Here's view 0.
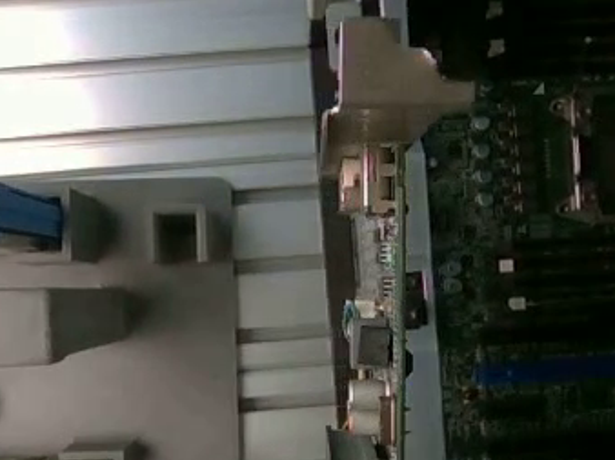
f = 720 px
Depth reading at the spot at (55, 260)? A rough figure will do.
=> 38 centimeters
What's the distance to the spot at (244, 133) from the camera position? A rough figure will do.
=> 42 centimeters
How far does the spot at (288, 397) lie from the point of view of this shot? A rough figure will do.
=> 41 centimeters
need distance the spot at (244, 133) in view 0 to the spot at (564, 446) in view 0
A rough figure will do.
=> 25 centimeters
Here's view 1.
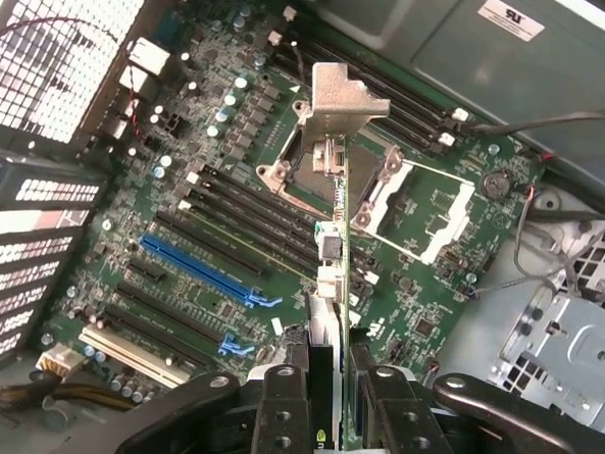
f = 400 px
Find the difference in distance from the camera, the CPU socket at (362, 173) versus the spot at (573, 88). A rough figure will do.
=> 9 centimeters
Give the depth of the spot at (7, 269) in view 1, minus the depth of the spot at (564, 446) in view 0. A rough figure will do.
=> -15 centimeters
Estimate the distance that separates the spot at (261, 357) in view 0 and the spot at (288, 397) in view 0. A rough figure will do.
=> 3 centimeters
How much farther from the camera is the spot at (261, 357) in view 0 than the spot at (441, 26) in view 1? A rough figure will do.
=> 18 centimeters
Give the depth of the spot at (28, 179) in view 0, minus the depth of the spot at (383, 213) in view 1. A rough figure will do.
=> 12 centimeters
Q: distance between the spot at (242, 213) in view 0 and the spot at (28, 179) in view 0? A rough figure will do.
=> 12 centimeters
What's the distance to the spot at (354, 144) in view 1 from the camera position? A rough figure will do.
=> 30 centimeters
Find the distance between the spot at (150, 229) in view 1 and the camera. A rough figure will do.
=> 30 centimeters
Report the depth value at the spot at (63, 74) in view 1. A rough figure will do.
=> 23 centimeters
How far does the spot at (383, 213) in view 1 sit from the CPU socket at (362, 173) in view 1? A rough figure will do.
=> 3 centimeters
